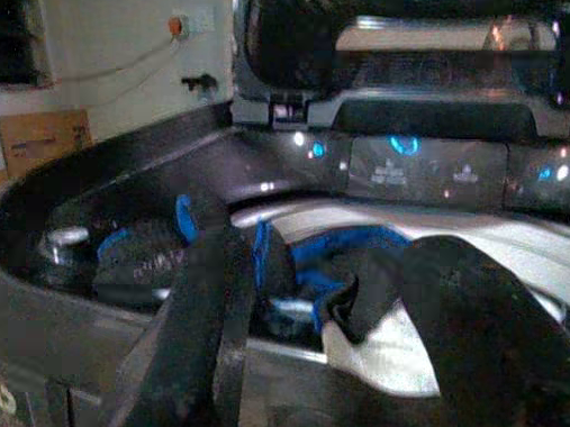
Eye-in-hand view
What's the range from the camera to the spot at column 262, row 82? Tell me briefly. Roughly 0.542 m.
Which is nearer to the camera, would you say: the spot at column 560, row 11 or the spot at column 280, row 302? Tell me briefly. the spot at column 280, row 302
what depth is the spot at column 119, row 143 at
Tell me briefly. Depth: 0.401 m.
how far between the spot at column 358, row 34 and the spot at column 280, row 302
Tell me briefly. That's roughly 0.357 m.
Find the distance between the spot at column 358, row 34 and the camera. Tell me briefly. About 0.482 m.
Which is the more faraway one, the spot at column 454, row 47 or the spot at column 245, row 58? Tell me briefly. That would be the spot at column 245, row 58.
